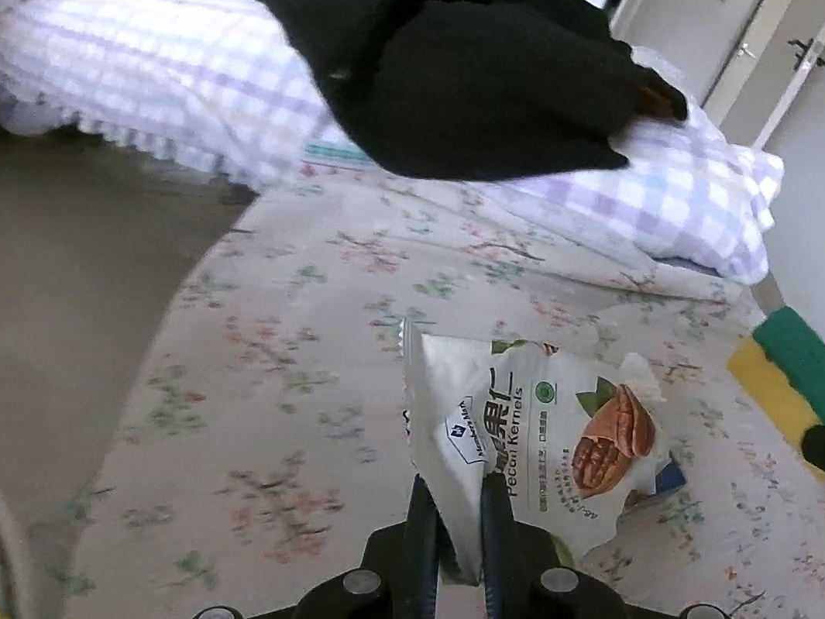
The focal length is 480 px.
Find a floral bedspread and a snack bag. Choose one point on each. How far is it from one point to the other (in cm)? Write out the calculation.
Floral bedspread: pixel (254, 465), depth ≈ 20.1 cm
Snack bag: pixel (564, 426), depth ≈ 14.9 cm
Difference across the image ≈ 13.1 cm
Depth difference = 20.1 - 14.9 = 5.2 cm
Straight-line distance = √(difference across the image² + depth difference²) = √(13.1² + 5.2²) = 14.1 cm
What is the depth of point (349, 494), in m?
0.21
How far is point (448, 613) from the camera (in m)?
0.18
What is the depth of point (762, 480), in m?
0.31
